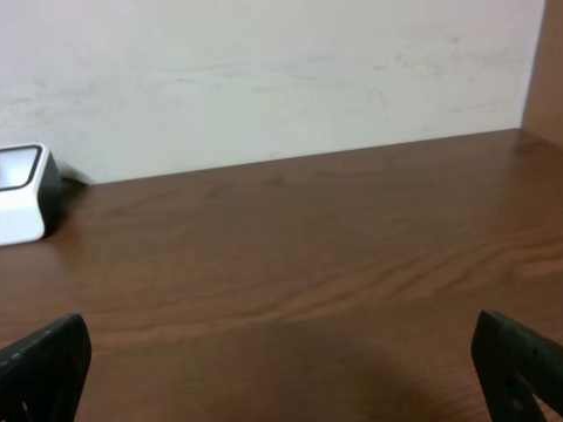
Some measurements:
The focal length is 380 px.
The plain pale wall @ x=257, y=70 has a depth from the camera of 0.552 metres.
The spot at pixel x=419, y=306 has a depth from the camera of 0.322 metres.
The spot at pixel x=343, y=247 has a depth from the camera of 0.400 metres.
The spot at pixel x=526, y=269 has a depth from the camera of 0.352 metres.
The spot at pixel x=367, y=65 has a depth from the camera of 0.577 metres.
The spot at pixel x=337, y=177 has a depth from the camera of 0.546 metres.
